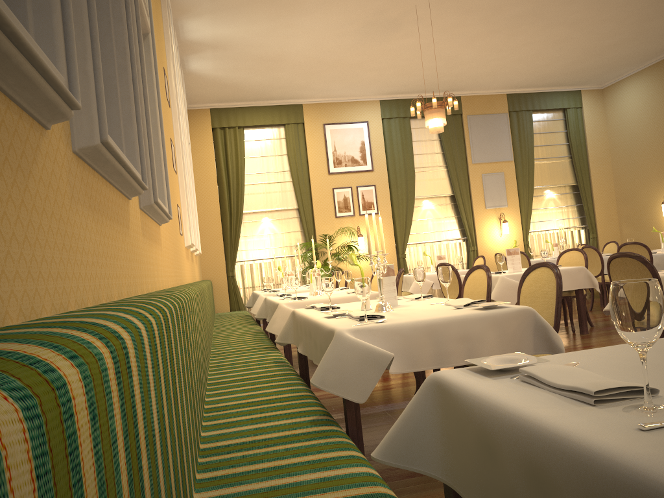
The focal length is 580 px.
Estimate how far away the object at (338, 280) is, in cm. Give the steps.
Endpoints: (338, 270), (338, 290)
True size ≈ 23.1 cm
Size in the image = 290 - 270 = 20 px
Distance = focal length * true size / size in the image = 580 * 23.1 / 20 = 669.9 cm
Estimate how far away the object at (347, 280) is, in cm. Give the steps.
Endpoints: (347, 270), (347, 288)
True size ≈ 19.9 cm
Size in the image = 288 - 270 = 18 px
Distance = focal length * true size / size in the image = 580 * 19.9 / 18 = 641.2 cm
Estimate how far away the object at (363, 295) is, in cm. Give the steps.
Endpoints: (364, 276), (365, 323)
True size ≈ 23.7 cm
Size in the image = sqrt((365 - 364)^2 + (323 - 276)^2) = 47 px
Distance = focal length * true size / size in the image = 580 * 23.7 / 47 = 292.5 cm
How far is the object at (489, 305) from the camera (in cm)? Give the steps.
Endpoints: (468, 306), (510, 303)
True size ≈ 22.0 cm
Size in the image = sqrt((510 - 468)^2 + (306 - 303)^2) = 42 px
Distance = focal length * true size / size in the image = 580 * 22.0 / 42 = 303.8 cm
